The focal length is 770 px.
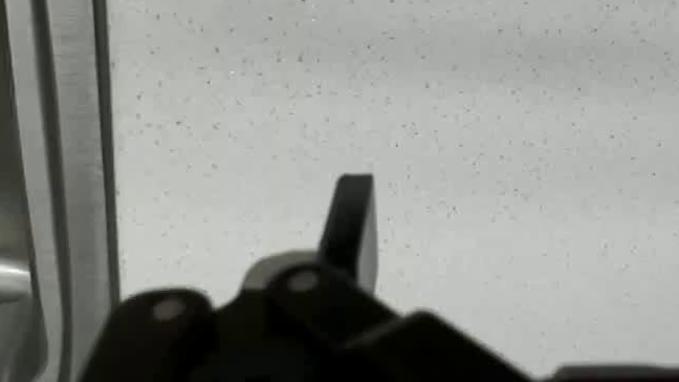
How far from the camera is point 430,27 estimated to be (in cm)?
45.5

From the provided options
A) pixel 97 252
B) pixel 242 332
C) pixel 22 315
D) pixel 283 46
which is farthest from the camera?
pixel 22 315

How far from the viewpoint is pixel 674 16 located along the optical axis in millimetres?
459

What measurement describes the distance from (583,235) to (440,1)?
0.739 ft

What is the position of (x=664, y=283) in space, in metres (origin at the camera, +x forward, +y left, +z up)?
(0.603, -0.263, -0.076)

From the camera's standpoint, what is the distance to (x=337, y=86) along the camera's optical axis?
1.560 feet

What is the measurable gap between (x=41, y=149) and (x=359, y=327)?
1.367 feet

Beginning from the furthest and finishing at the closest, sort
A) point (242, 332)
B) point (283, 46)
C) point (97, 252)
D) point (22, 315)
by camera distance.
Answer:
point (22, 315)
point (97, 252)
point (283, 46)
point (242, 332)

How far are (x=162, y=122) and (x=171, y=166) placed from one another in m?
0.033

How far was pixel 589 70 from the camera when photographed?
0.479m

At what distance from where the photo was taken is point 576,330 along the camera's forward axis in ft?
2.053

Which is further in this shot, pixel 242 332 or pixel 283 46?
pixel 283 46

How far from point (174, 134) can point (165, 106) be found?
2.1 cm

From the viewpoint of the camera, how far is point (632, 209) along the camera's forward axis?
553mm

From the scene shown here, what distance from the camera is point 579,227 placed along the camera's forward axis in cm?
56.0

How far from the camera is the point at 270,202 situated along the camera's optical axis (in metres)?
0.525

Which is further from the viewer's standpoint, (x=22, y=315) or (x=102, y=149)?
(x=22, y=315)

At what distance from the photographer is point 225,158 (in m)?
0.502

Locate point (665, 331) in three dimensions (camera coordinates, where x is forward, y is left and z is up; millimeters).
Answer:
(638, -277, -120)

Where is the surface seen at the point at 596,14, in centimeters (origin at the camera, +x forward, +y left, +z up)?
(45.4, -15.9, 10.9)

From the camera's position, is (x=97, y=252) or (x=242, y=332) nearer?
(x=242, y=332)

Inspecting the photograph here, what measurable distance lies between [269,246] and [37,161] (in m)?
0.156

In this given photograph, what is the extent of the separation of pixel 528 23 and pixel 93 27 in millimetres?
252
